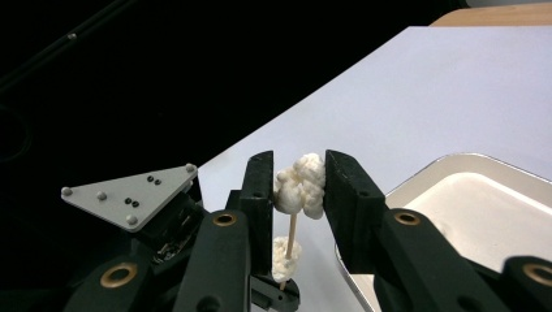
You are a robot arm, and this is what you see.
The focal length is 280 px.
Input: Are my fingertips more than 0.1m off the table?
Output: yes
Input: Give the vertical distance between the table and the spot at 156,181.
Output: roughly 0.146m
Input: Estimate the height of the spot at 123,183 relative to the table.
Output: roughly 0.156m
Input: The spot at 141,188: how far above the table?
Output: roughly 0.149m
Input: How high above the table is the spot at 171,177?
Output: roughly 0.142m
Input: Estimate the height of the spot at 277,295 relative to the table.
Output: roughly 0.052m
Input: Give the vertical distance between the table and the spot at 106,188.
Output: roughly 0.161m
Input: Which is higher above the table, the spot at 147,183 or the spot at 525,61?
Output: the spot at 147,183
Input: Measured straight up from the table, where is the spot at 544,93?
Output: roughly 0.000m
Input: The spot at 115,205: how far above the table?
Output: roughly 0.152m
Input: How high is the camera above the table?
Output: roughly 0.216m
